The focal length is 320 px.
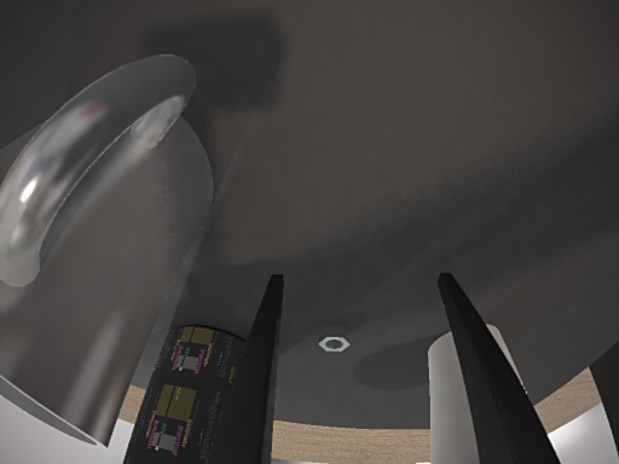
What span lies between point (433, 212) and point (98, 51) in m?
0.152

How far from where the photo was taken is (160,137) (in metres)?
0.085

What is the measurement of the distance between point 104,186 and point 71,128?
0.040m

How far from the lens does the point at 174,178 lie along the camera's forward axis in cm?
9.3

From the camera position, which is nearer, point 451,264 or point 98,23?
point 98,23

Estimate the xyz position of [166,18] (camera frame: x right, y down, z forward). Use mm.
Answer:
(-49, -73, 83)

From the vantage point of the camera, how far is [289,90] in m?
0.099

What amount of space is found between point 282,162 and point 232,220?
0.037m

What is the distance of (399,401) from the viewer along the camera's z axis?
0.834ft

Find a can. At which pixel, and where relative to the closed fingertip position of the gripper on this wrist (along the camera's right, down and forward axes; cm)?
(185, 396), offset (-9.2, 6.8, 0.5)

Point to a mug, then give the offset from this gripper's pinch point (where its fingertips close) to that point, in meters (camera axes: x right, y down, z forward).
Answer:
(96, 242), offset (-0.073, -0.019, -0.082)

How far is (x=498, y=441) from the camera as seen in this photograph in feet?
0.237

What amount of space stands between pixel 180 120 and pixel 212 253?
6.8cm

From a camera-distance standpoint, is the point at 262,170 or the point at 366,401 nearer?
the point at 262,170

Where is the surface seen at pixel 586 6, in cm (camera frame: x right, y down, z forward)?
(10.3, -8.4, 6.2)

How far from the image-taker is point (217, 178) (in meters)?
0.123

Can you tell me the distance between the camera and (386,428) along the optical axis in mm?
311

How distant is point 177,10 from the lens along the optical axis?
3.20 inches

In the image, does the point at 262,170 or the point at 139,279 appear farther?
the point at 262,170
